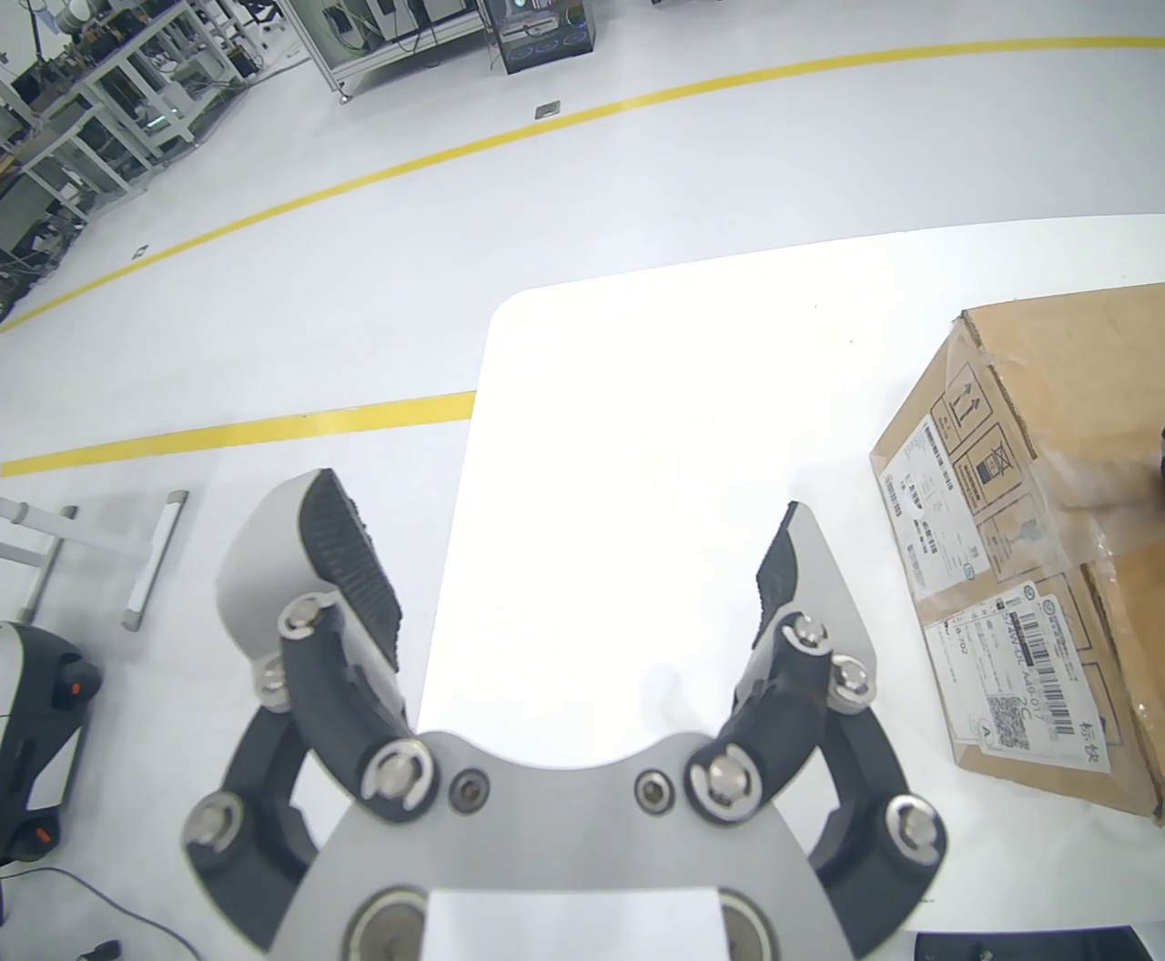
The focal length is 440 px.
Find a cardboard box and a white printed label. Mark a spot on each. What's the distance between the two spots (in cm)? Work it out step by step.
Cardboard box: at (1017, 469), depth ≈ 19.5 cm
White printed label: at (940, 541), depth ≈ 26.6 cm
Offset across the image ≈ 4.9 cm
Depth offset = 26.6 − 19.5 = 7.1 cm
Total distance = √(offset across the image² + depth offset²) = √(4.9² + 7.1²) = 8.6 cm
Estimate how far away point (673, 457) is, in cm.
40.9
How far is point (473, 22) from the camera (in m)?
2.155
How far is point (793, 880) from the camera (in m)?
0.054
